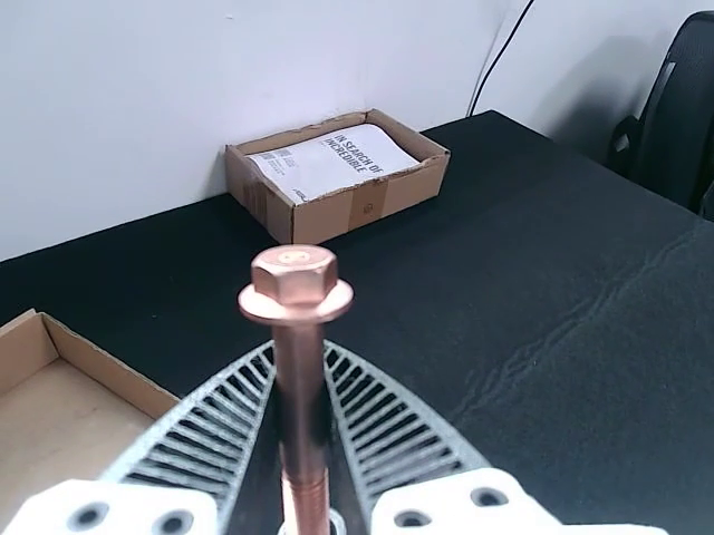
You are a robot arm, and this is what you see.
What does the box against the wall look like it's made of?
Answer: Brown cardboard
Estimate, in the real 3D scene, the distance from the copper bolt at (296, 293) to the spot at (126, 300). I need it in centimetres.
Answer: 40.6cm
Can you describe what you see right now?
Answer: A copper-coloured hex bolt is held upright between ribbed gripper fingers above a black-covered table, with an open cardboard box by the white wall and another open one at the lower left.
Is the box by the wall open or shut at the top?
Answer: It is open at the top, with a printed white sheet visible inside.
